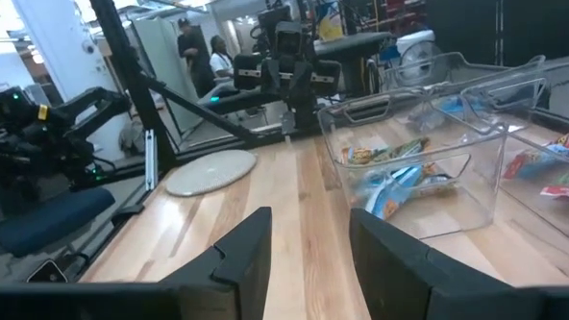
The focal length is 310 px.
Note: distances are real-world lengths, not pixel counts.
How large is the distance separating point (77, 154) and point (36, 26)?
3.596m

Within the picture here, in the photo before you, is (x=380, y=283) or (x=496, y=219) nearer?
(x=380, y=283)

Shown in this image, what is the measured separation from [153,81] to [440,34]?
4.166 metres

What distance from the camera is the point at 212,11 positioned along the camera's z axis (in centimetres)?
426.9

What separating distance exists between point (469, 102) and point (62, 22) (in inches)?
172.29

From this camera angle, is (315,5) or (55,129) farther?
(315,5)

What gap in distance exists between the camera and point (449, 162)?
39.4 centimetres

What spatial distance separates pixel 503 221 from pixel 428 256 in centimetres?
32.7

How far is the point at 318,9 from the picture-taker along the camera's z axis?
54.81 inches

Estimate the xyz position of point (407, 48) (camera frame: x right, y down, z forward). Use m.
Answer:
(1.503, -1.367, 3.851)

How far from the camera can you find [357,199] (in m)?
0.390

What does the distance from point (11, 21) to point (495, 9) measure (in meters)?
5.286

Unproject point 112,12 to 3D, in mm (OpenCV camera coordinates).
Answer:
(-358, -309, 648)

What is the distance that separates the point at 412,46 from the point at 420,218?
159.13 inches

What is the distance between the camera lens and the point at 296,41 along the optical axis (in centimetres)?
54.6

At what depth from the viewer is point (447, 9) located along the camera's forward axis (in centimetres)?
375.5

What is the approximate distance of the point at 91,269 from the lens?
0.434 metres

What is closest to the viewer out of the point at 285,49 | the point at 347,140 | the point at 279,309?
the point at 279,309

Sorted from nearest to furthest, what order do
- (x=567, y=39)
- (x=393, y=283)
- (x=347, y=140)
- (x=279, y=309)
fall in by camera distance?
(x=393, y=283), (x=279, y=309), (x=347, y=140), (x=567, y=39)

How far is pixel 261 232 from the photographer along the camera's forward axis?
83 millimetres

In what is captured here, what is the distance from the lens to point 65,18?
11.675ft

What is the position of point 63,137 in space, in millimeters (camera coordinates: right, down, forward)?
(-531, -53, 741)
